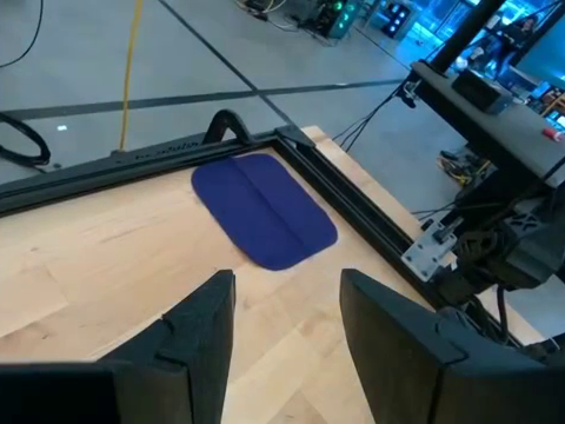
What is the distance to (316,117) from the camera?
119.94 inches

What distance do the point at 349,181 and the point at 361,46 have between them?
5072mm

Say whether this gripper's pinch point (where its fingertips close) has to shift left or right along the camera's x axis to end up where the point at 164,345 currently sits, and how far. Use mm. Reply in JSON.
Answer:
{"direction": "left", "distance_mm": 21}

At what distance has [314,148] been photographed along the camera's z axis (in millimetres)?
691

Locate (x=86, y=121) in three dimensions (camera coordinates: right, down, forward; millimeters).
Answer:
(-928, -427, 1728)

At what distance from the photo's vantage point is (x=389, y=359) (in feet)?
0.257

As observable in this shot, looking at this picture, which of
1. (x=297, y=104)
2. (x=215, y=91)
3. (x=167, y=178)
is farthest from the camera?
(x=297, y=104)

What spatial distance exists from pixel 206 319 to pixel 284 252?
425 mm

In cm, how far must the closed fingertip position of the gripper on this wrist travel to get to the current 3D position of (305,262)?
40.0

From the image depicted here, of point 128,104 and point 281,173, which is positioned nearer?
point 281,173

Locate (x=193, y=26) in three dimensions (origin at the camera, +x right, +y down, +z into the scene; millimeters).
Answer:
(-749, -1556, 3147)

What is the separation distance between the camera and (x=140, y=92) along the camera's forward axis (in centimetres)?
212.5

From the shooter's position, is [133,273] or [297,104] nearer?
[133,273]

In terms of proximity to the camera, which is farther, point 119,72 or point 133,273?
point 119,72

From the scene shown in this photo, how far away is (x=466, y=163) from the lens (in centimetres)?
367.7

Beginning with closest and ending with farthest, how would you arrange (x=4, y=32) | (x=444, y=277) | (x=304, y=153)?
1. (x=444, y=277)
2. (x=304, y=153)
3. (x=4, y=32)

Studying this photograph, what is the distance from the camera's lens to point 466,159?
3.767 metres

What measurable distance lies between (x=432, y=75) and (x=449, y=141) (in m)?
3.422

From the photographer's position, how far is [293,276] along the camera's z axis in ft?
1.564

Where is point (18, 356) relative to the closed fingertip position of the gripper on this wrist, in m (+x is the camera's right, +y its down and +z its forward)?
(-0.203, 0.090, 0.162)

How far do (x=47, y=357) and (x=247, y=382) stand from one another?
0.570 ft

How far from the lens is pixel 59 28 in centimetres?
214.6

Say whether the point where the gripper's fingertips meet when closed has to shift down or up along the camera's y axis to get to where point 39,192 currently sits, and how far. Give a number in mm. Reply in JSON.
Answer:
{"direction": "up", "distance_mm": 40}

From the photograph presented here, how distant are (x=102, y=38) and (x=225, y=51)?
1.041m

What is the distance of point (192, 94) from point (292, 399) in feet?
7.521

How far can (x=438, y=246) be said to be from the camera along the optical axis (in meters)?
0.647

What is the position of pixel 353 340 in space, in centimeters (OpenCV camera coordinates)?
(1.8, 3.2, 9.6)
